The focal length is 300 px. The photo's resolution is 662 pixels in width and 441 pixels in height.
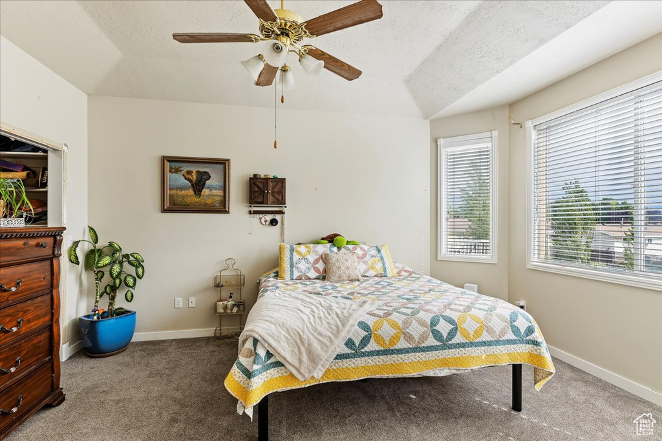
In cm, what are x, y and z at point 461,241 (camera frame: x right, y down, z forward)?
(164, 27, 382)

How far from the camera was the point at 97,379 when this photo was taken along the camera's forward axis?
248 centimetres

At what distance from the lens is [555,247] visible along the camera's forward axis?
119 inches

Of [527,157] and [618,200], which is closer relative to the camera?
[618,200]

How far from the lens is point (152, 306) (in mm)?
3393

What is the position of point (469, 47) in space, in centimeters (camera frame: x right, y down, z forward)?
(118, -148, 259)

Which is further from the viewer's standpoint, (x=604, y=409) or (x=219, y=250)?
(x=219, y=250)

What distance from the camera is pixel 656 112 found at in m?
2.22

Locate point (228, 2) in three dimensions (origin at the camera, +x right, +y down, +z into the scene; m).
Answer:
(-0.73, -1.55, 2.15)

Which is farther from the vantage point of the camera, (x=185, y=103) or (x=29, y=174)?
(x=185, y=103)

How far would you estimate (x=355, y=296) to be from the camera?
2.41 metres

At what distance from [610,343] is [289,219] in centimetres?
318

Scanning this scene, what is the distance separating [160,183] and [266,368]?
2.69 m

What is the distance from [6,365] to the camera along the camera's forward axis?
1721 mm

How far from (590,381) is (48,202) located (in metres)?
4.89

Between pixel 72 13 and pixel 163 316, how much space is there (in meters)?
2.86

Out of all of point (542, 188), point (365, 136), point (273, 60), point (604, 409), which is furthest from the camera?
point (365, 136)

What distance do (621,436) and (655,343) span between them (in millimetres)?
818

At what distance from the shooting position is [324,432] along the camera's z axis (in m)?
1.82

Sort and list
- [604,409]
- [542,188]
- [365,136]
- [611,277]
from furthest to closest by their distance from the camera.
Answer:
[365,136] > [542,188] > [611,277] > [604,409]

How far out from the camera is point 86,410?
2.05 m

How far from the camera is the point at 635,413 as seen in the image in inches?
79.4

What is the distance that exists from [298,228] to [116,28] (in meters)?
2.46
